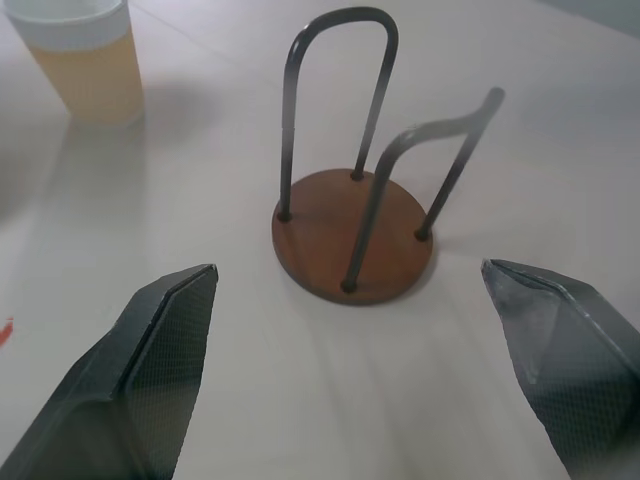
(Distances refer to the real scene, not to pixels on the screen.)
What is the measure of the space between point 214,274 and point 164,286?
2.3cm

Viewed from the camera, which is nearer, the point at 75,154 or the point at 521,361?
the point at 521,361

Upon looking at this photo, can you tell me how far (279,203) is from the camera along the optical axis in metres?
0.26

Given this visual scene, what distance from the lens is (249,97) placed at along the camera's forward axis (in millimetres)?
335

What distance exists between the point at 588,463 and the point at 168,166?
277 millimetres

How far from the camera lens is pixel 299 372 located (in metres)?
0.20

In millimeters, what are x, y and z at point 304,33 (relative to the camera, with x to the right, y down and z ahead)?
(-4, -84, 159)

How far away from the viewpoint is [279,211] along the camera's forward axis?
0.25 meters

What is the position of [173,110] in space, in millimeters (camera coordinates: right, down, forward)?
(-115, -105, 317)

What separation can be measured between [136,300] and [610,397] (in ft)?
0.27

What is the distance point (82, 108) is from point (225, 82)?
0.392ft

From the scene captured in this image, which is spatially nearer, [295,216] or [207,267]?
[207,267]

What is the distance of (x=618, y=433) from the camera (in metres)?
0.06

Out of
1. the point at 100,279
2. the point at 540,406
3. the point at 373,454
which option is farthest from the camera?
the point at 100,279

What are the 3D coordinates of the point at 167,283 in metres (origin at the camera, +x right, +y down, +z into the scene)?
(-0.030, 0.009, 0.081)

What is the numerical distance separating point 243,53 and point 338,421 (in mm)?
336

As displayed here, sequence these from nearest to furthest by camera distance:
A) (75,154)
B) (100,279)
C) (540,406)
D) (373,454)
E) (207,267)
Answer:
(540,406)
(207,267)
(373,454)
(100,279)
(75,154)

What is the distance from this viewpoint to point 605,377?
62 millimetres

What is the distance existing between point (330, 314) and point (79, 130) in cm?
23.6

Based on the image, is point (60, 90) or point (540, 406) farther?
point (60, 90)

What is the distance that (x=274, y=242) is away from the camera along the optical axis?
9.49 inches

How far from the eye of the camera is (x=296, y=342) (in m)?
0.21

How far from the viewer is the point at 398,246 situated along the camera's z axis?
0.816 feet
